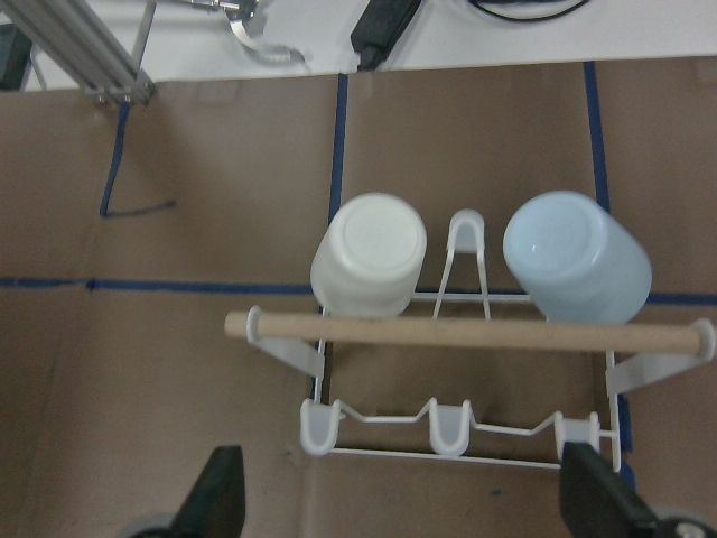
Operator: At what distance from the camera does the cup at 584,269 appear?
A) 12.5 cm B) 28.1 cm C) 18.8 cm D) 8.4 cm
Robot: B
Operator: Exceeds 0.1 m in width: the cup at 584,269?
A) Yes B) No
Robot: B
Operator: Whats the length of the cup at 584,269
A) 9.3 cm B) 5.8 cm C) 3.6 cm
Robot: A
